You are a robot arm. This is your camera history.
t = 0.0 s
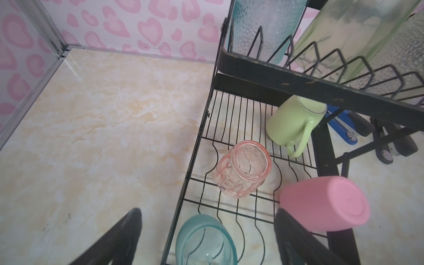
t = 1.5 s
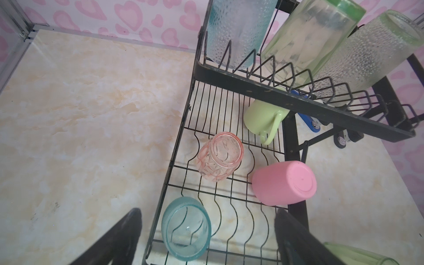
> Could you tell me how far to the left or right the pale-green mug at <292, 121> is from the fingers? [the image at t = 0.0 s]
Approximately 0.175 m right.
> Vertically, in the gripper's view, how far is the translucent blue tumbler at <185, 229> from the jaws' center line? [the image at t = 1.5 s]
Go 0.208 m down.
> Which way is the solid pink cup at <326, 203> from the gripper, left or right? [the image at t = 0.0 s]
For the solid pink cup at <326, 203>, it's right.
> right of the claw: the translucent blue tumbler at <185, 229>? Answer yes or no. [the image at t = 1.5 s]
No
